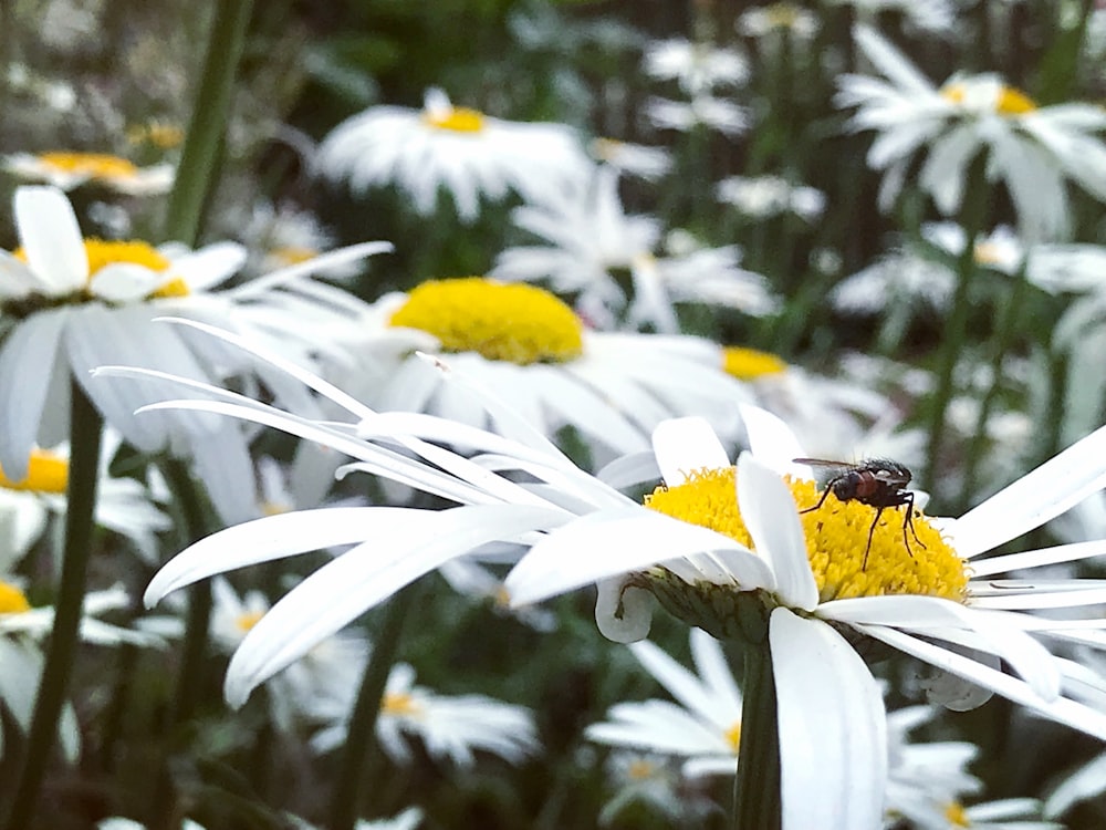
[INFO] closer one (the white petal with curled edge at column 371, row 581, the white daisy flower at column 536, row 363): the white petal with curled edge
